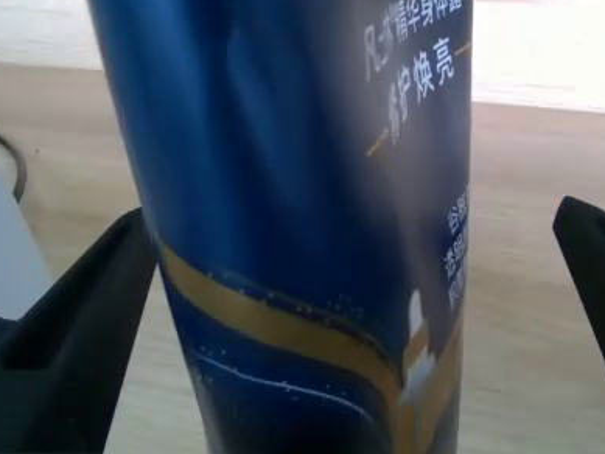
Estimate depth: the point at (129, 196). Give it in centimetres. 29.9 centimetres
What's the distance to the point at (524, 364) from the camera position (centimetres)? 18.7 centimetres
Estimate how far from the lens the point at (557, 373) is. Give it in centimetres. 18.2 centimetres
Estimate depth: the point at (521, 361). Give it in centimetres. 18.7 centimetres
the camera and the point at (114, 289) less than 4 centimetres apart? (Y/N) N
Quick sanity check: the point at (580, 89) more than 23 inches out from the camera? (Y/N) N
